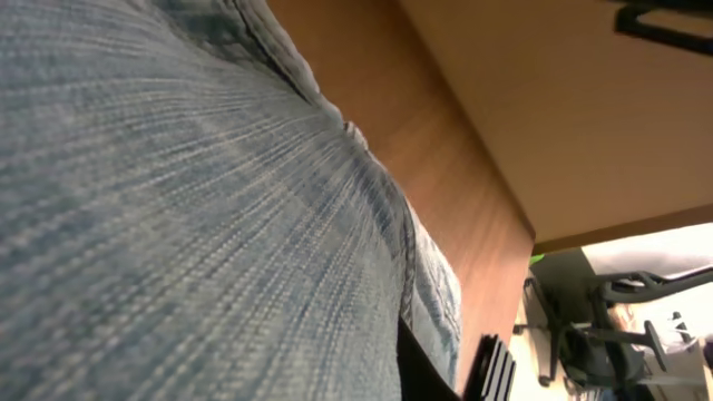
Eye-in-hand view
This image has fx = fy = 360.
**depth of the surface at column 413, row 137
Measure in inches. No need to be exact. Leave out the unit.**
23

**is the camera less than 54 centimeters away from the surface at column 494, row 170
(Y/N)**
N

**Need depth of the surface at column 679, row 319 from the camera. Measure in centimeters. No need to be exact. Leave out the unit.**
157

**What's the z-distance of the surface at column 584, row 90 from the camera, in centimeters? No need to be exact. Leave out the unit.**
61

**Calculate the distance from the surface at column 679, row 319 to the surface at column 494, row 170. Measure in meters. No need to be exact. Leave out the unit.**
1.51

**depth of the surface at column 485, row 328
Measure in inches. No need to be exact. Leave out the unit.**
21

